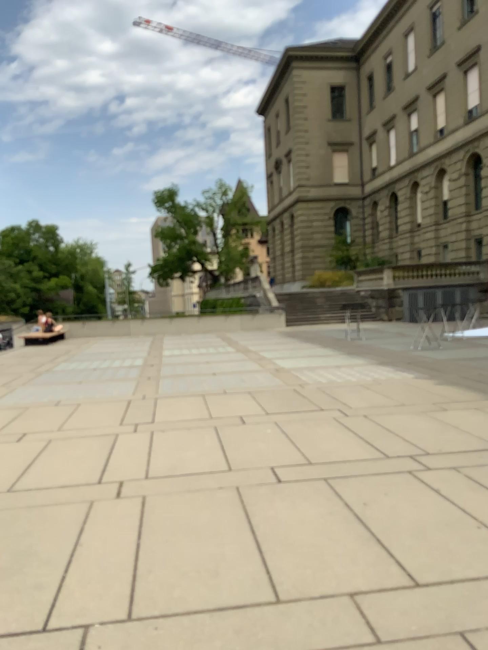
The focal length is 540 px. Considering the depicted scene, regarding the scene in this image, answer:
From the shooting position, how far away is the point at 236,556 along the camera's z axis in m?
3.18

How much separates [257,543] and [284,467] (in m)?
1.39

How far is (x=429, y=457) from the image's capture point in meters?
4.74

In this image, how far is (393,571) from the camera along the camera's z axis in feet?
9.67

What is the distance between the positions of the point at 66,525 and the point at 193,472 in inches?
49.9

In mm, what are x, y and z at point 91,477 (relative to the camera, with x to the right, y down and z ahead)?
(-1352, 1360, 4738)

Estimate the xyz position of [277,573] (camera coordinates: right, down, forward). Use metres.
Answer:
(0.18, 1.39, 2.97)

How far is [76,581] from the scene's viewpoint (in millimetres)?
2963

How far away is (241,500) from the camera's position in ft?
13.2

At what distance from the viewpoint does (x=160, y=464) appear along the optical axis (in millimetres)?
4961

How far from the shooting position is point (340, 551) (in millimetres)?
3195

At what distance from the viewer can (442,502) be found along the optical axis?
150 inches

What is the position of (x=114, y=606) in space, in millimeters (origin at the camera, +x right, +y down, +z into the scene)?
(-660, 1435, 2717)

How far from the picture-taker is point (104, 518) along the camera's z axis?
383 centimetres
